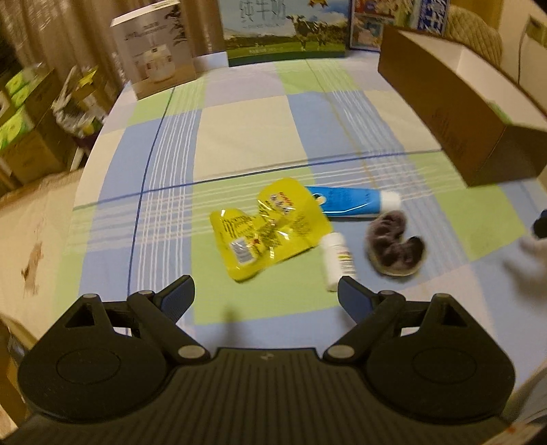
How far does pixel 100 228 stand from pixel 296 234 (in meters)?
0.244

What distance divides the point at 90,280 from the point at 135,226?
8.7cm

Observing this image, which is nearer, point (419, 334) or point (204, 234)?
point (419, 334)

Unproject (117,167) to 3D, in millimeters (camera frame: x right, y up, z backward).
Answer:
(-230, 76, -336)

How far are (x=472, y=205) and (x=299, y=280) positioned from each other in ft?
0.833

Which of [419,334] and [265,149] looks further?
[265,149]

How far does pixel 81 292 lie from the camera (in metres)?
0.228

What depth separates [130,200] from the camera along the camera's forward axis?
0.298 m

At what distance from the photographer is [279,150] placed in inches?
12.90

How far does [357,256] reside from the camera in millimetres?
237

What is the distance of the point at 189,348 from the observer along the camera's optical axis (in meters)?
0.062

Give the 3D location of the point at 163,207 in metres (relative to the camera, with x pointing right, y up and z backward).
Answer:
(-0.124, 0.012, -0.289)

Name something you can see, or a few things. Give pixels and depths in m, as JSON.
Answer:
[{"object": "white cap", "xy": [390, 201], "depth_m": 0.239}, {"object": "milk carton box", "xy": [287, 30], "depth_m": 0.434}, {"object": "white carton", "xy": [154, 51], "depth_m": 0.377}, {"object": "brown box", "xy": [454, 113], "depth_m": 0.266}, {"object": "small white bottle", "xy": [337, 259], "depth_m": 0.208}, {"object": "dark scrunchie", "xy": [394, 246], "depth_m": 0.201}]

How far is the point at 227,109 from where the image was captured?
1.282ft

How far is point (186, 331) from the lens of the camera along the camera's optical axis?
20.5cm

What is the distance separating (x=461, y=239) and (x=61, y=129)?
1307 millimetres

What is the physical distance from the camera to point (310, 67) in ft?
1.544
